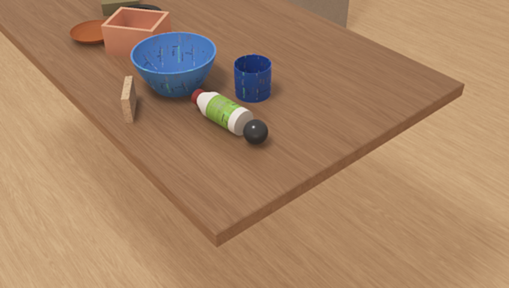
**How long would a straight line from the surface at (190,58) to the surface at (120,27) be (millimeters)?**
163 millimetres

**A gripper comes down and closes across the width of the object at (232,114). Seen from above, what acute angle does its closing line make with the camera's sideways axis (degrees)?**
46°

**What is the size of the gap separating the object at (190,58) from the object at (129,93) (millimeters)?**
13 millimetres

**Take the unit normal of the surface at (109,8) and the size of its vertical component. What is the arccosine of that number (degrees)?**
90°

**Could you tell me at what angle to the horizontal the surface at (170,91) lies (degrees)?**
60°

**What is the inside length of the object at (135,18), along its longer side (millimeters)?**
100 millimetres

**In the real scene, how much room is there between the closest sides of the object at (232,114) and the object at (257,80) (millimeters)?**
45 millimetres

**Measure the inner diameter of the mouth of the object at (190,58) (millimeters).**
153 millimetres

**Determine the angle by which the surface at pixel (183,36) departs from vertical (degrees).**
14°

